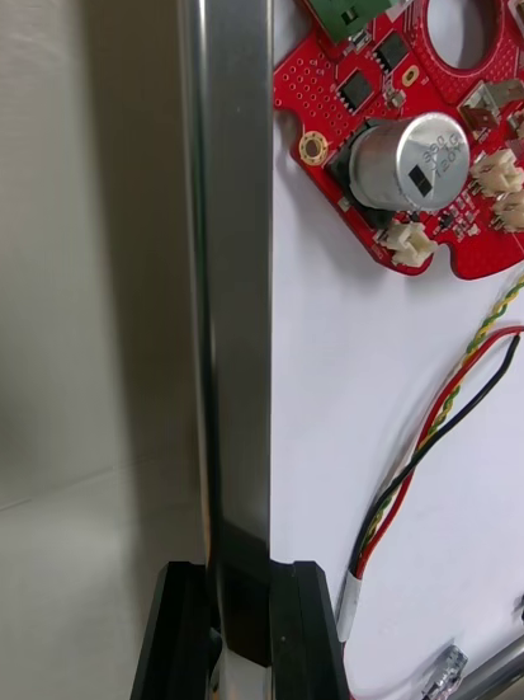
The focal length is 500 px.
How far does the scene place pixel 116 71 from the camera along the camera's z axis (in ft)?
0.262

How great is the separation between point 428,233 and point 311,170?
0.034 metres

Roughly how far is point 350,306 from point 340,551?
7.9 cm

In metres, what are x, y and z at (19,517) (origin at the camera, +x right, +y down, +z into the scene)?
(-0.048, 0.033, 0.097)

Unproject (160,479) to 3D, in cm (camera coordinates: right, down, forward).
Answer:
(-2.3, 2.9, 11.2)

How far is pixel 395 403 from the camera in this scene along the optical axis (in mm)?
146

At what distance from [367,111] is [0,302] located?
0.081 m

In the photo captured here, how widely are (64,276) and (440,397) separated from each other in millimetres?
116

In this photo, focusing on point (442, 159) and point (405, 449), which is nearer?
point (442, 159)

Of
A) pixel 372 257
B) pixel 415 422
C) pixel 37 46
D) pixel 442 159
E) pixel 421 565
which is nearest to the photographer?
pixel 37 46

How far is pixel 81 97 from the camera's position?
7.9 cm

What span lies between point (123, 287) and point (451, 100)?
0.082 m

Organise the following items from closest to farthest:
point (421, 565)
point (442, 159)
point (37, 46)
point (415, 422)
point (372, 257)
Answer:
point (37, 46)
point (442, 159)
point (372, 257)
point (415, 422)
point (421, 565)

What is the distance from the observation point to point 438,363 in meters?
0.149

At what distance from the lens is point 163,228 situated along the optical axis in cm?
9.3

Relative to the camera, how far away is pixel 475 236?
12.4 centimetres

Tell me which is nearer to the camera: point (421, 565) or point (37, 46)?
point (37, 46)

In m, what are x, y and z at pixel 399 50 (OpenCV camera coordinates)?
(0.028, -0.062, 0.101)

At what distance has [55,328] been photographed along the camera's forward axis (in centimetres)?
8.9

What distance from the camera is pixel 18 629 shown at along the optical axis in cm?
10.5

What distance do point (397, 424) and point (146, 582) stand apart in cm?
8.1

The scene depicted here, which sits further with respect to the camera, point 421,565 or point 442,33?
point 421,565

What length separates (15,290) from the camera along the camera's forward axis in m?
0.083
